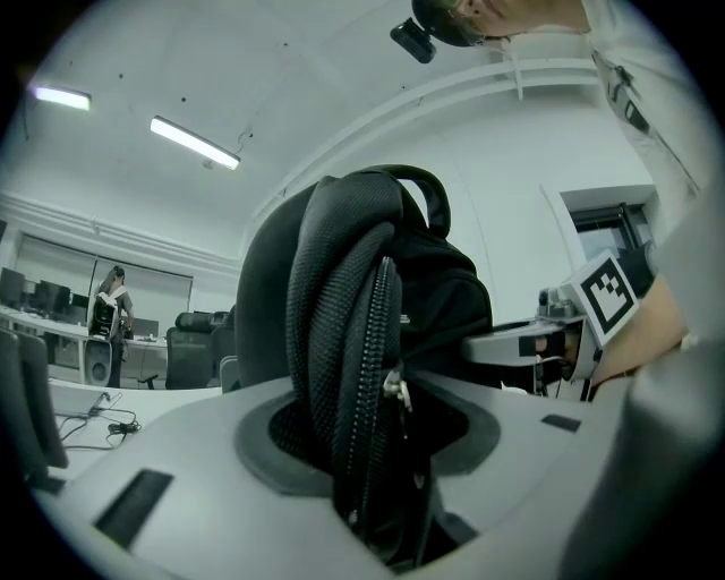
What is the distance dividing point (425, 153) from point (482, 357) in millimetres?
1753

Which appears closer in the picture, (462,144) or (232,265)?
(462,144)

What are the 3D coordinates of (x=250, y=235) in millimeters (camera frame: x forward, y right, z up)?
(2332, -1787, 842)

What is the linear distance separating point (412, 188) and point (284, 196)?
169.8 centimetres

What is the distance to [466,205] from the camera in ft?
3.340

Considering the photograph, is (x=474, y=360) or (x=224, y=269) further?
(x=224, y=269)

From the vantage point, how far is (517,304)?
0.770m

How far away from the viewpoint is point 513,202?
834 millimetres

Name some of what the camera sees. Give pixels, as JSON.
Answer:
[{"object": "bag", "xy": [357, 375]}]

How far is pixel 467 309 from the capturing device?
0.517ft

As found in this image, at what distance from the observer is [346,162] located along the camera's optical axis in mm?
1845

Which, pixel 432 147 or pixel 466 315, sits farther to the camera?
pixel 432 147

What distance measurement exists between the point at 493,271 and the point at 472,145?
109.5cm

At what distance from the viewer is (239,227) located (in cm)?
232.9

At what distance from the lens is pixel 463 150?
41.74 inches

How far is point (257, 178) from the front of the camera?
6.561ft

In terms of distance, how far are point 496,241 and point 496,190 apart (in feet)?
1.284

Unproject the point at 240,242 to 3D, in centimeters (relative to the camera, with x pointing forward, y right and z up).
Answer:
(228.0, -193.4, 71.2)
